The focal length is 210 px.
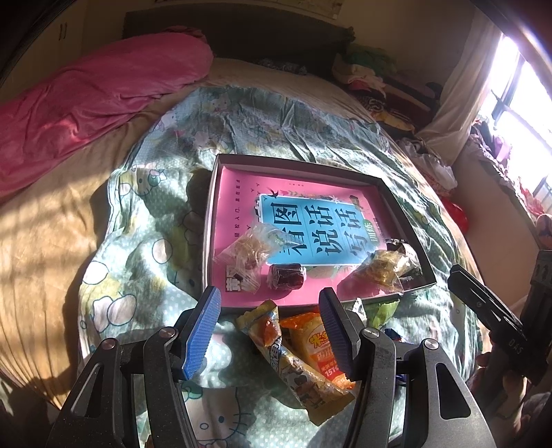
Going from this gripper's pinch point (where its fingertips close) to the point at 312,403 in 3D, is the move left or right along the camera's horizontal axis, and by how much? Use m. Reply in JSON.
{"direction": "right", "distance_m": 0.030}

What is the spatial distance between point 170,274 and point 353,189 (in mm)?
322

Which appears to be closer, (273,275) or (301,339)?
(301,339)

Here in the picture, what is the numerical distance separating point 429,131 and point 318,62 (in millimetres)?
1113

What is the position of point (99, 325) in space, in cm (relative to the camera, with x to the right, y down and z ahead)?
(-14.1, 7.3, 12.0)

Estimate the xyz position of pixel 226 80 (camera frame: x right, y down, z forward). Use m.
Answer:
(-0.204, -0.695, 0.747)

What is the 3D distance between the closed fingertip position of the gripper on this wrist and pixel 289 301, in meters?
0.090

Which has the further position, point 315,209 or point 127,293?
point 315,209

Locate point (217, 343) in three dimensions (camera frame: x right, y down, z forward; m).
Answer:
(-0.045, 0.090, 0.159)

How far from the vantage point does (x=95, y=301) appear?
0.133 meters

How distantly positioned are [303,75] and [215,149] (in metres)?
1.513

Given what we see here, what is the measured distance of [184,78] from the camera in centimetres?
57.2

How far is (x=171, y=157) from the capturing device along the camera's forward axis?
31.1 cm

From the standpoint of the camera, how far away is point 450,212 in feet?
3.538

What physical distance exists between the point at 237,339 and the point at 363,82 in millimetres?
1773

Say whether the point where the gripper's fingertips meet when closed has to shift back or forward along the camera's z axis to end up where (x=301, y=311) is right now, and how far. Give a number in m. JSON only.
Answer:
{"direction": "forward", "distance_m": 0.050}

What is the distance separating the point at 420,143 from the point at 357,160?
1319mm

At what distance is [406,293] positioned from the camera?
216 mm

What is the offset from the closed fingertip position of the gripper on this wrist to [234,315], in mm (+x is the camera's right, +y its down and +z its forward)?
(-32, 35, 45)

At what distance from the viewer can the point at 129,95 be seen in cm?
37.4

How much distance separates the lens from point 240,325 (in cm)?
17.1

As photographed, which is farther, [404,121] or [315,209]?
[404,121]

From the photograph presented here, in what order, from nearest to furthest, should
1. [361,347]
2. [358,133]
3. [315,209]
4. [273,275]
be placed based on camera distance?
1. [361,347]
2. [273,275]
3. [315,209]
4. [358,133]

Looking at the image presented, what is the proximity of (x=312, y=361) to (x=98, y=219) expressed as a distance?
12.00 inches

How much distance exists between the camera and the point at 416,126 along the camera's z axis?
132.2 centimetres

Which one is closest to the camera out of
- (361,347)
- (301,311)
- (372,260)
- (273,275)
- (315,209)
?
(361,347)

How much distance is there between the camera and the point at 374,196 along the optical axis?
35.6cm
